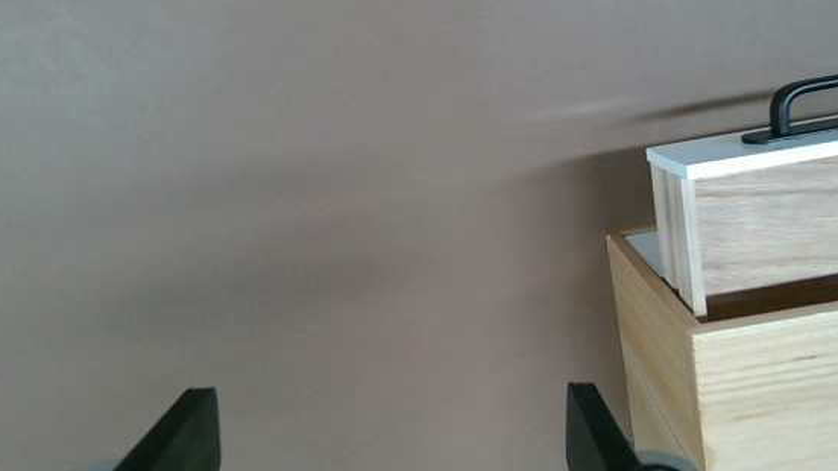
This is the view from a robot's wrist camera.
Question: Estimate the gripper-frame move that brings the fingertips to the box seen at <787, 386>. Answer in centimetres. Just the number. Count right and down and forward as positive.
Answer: 22.8, 8.5, 18.8

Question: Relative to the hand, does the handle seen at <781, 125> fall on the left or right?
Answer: right

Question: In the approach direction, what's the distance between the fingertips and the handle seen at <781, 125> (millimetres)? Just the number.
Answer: 224

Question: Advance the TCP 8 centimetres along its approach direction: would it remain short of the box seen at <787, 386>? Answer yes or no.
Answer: yes

